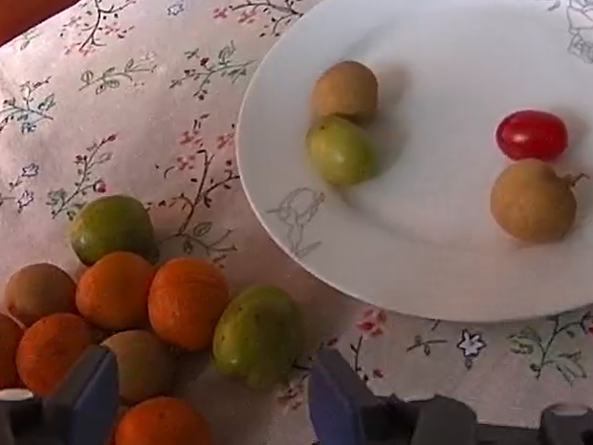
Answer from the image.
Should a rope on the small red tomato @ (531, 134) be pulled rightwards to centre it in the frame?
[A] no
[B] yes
A

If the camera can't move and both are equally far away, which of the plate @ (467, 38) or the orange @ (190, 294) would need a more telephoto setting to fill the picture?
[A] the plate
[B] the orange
B

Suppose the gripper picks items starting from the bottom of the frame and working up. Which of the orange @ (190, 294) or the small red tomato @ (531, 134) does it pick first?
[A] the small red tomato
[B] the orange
B

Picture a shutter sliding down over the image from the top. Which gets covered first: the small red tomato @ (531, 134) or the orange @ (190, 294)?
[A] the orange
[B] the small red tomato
B

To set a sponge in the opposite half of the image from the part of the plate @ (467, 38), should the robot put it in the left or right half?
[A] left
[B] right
A

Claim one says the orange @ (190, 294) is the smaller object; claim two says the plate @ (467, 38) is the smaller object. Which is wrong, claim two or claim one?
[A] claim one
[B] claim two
B

